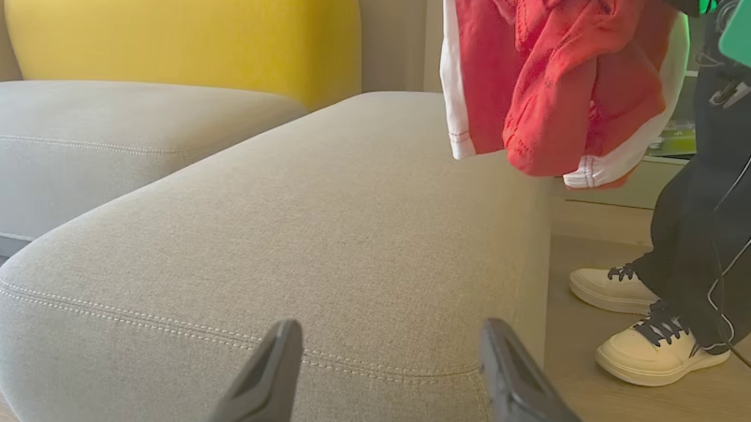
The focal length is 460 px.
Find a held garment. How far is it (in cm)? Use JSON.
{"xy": [557, 59], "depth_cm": 20.0}
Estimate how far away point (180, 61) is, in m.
1.210
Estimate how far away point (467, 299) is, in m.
0.395
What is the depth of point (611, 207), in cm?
150.4
